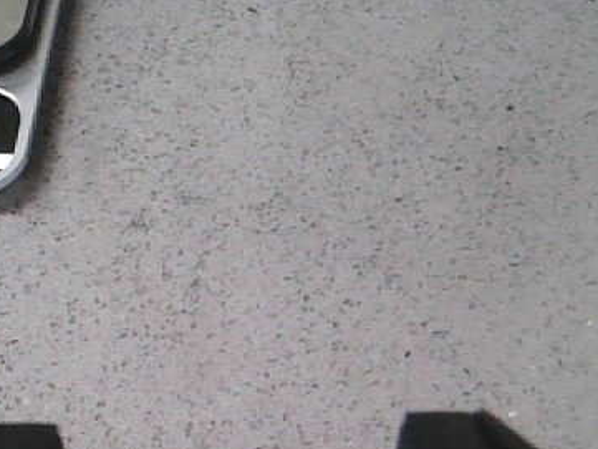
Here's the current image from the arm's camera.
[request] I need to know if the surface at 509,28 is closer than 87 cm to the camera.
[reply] Yes.
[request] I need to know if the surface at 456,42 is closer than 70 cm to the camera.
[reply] Yes.
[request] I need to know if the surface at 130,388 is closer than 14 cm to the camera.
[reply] No.
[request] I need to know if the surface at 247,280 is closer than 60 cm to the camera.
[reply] Yes.
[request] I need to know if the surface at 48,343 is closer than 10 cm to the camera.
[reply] No.
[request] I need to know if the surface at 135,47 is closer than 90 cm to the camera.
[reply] Yes.
